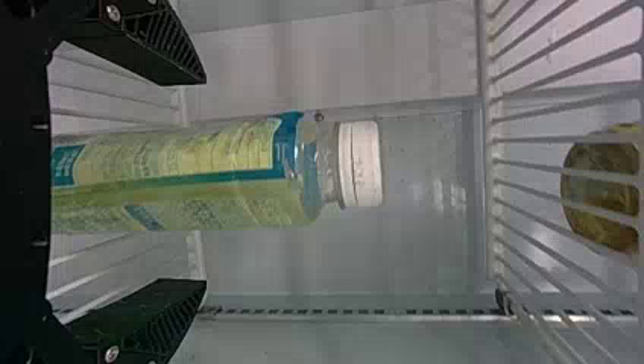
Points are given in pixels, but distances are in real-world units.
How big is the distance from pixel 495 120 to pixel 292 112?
0.634ft

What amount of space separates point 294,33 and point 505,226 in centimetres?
24.9

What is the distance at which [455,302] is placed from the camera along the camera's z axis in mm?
296

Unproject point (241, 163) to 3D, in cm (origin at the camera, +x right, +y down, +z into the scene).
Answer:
(-3.6, -0.7, 13.8)

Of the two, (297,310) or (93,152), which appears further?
(297,310)

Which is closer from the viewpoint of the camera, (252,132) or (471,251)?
(252,132)

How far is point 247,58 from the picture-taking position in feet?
1.02

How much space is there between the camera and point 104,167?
0.15 m

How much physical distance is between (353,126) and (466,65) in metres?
0.19

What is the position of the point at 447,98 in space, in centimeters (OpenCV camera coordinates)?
(10.6, -7.4, 29.2)

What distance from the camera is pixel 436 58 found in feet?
0.94

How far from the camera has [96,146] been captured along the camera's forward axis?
15.7cm

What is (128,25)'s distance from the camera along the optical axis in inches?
4.72

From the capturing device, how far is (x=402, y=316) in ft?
0.93

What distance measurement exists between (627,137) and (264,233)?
28.1cm

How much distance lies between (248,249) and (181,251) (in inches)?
2.57

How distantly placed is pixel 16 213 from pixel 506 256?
1.040 feet

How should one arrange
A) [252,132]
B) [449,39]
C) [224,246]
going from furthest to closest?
[224,246]
[449,39]
[252,132]

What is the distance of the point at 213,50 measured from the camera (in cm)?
31.6

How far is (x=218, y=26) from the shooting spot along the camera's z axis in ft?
1.05

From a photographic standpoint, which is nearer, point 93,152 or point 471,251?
point 93,152

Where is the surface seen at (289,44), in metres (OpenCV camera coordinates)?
(-0.035, -0.126, 0.306)

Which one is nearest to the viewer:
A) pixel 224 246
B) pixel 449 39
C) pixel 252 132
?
pixel 252 132
